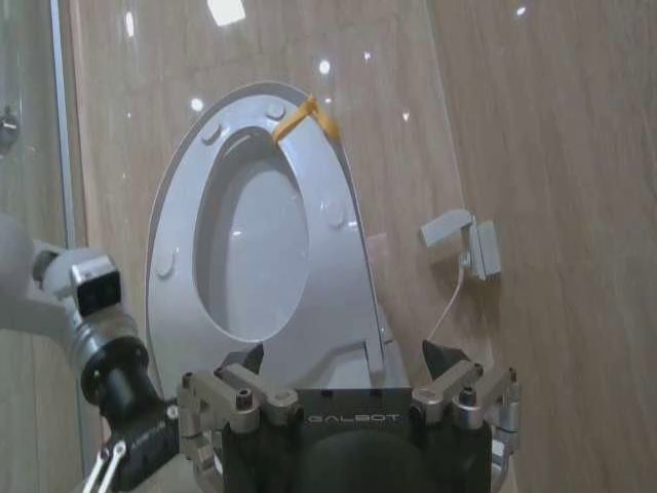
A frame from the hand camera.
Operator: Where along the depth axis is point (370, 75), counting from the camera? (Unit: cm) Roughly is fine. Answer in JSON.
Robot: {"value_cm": 91}
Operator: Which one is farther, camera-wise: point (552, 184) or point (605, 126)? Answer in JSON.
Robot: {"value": "point (552, 184)"}
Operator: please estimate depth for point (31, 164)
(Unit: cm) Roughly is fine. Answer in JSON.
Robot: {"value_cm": 92}
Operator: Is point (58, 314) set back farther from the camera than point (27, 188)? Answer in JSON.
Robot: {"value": false}
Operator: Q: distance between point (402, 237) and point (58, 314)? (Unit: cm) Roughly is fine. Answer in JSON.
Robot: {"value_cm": 69}
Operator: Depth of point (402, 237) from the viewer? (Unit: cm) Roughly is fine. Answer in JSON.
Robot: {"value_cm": 84}
